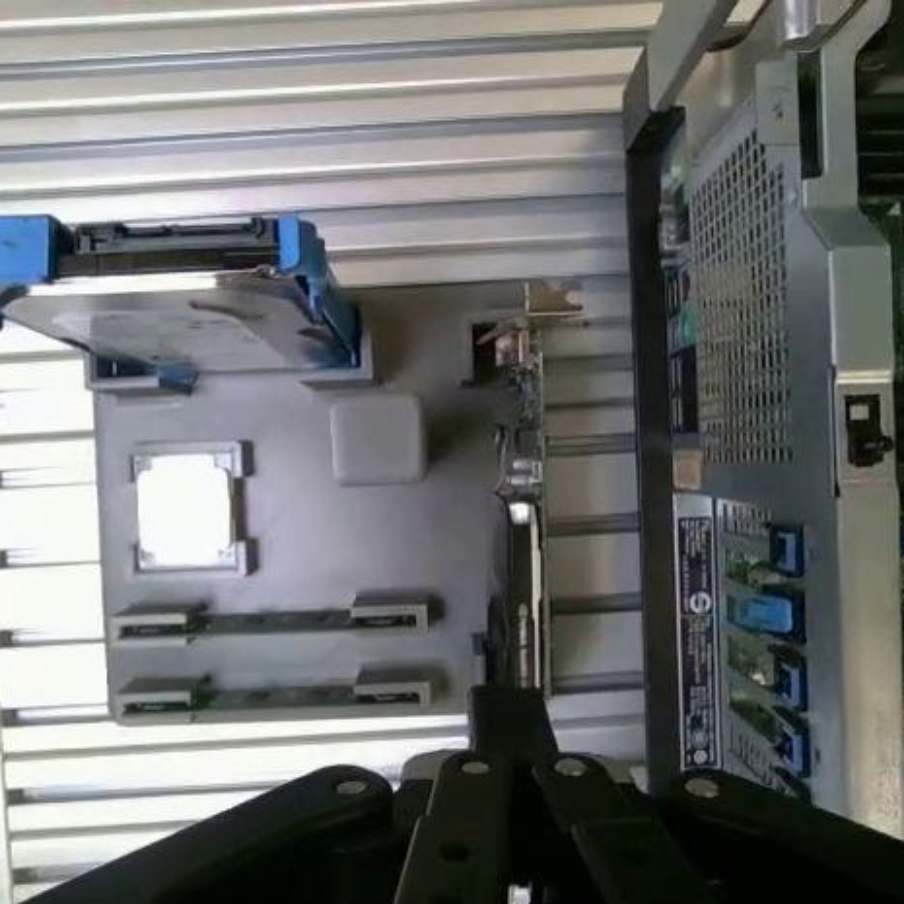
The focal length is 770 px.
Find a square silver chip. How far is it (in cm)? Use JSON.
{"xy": [187, 508], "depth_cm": 35.7}
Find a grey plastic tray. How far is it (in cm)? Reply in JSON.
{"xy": [432, 564], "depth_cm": 37.0}
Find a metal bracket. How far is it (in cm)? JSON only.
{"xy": [553, 298], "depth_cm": 25.2}
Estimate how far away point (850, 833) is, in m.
0.09
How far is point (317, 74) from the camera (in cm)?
37.5
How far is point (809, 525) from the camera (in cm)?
22.4
